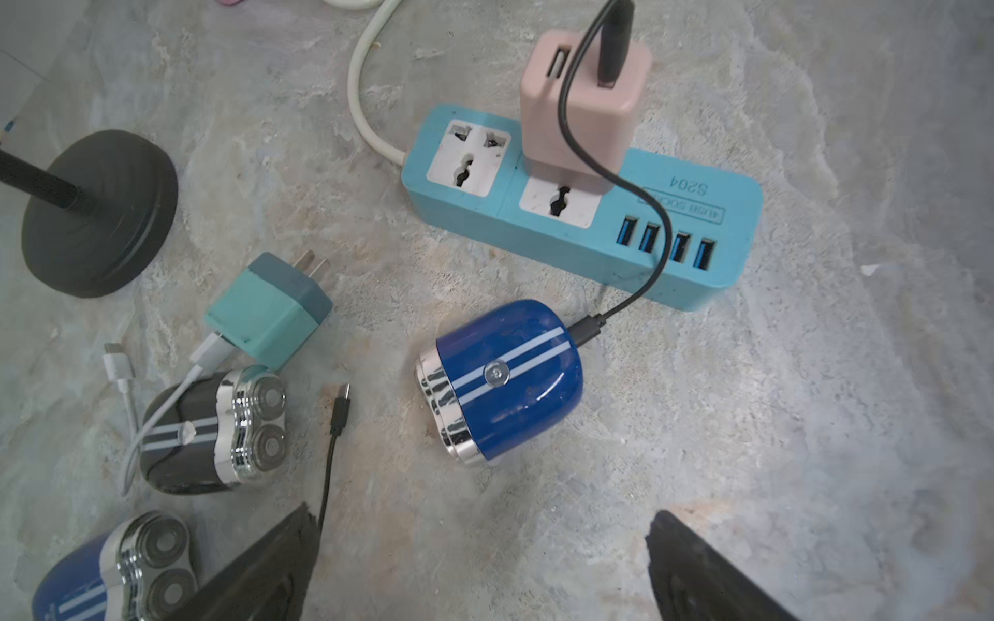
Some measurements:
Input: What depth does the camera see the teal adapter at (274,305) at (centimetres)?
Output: ~17.5 centimetres.
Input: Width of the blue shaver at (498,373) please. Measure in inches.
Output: ~2.6 inches.
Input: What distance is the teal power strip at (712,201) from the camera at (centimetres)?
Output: ~14.5 centimetres.
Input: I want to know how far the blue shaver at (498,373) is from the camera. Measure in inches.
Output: ~5.7 inches.
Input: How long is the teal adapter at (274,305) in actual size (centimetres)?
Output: ~6.2 centimetres.
